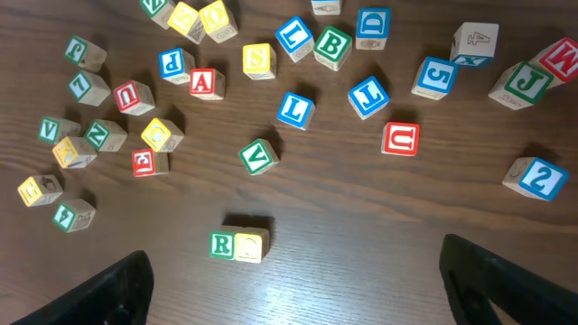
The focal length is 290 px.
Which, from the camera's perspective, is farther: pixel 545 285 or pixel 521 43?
pixel 521 43

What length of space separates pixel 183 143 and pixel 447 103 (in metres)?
0.303

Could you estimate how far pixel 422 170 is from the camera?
30.5 centimetres

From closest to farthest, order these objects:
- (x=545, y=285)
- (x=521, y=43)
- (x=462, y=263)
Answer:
(x=545, y=285)
(x=462, y=263)
(x=521, y=43)

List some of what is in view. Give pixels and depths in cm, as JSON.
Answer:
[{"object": "yellow cube", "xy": [251, 244], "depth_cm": 31.3}, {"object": "desk", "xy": [379, 208], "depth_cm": 31.4}]

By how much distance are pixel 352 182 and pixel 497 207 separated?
0.470 feet

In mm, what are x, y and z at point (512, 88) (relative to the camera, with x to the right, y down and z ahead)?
(204, -66, 261)

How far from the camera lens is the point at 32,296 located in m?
0.415

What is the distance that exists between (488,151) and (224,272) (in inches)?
12.53

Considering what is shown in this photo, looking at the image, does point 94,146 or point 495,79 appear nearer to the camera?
point 495,79

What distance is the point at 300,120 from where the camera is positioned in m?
0.303

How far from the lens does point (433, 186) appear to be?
303mm

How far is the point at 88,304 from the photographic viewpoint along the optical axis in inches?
2.64

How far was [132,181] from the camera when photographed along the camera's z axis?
0.380 meters

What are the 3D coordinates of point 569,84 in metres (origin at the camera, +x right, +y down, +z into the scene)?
(0.270, -0.073, 0.277)

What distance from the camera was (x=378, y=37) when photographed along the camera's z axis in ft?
0.938

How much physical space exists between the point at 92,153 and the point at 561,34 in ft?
1.776

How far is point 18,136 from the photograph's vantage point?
0.421m
